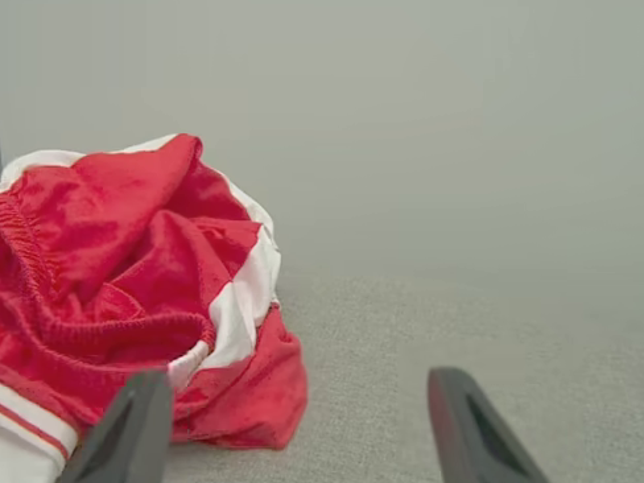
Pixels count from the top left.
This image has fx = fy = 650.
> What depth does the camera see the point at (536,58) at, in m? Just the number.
0.757
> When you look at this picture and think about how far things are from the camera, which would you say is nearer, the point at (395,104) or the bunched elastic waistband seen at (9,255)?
bunched elastic waistband seen at (9,255)
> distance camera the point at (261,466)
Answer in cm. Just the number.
28.3
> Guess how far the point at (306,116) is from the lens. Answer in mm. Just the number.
834
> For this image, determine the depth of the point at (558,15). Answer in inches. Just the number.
29.2
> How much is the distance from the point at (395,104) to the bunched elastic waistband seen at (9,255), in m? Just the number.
0.576
